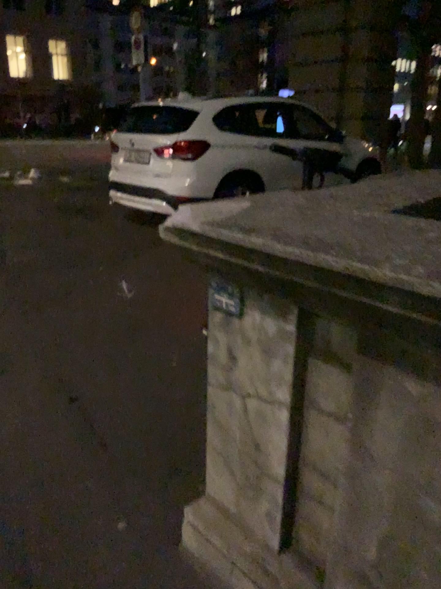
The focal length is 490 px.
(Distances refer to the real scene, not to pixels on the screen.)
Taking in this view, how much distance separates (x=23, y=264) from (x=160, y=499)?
339cm

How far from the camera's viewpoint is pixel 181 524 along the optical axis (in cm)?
158

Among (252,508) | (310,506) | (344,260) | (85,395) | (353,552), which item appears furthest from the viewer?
(85,395)

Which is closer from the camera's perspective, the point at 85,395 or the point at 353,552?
the point at 353,552

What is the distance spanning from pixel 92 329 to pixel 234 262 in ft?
7.63

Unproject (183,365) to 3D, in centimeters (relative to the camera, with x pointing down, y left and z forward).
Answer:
(43, 20, 273)

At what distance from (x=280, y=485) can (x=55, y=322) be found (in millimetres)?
2459

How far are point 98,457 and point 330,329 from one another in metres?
1.31

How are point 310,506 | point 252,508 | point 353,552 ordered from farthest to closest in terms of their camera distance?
point 252,508 > point 310,506 > point 353,552

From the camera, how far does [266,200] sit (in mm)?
1199

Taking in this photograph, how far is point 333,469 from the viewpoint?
1.13 m

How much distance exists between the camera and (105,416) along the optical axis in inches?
88.6

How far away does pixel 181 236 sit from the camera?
1.17 m

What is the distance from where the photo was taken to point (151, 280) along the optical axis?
13.7 feet

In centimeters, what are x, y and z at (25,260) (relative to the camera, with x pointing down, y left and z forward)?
(-27, 186, 470)

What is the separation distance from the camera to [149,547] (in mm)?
1564

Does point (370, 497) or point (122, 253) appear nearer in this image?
point (370, 497)

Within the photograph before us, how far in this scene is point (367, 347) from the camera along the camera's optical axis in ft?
3.08

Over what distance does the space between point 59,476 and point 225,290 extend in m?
1.15

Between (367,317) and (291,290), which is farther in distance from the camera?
(291,290)

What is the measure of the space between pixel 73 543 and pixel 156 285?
2631 millimetres

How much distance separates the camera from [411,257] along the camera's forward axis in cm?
79

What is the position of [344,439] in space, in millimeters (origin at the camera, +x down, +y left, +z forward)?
(332, -275, 1082)
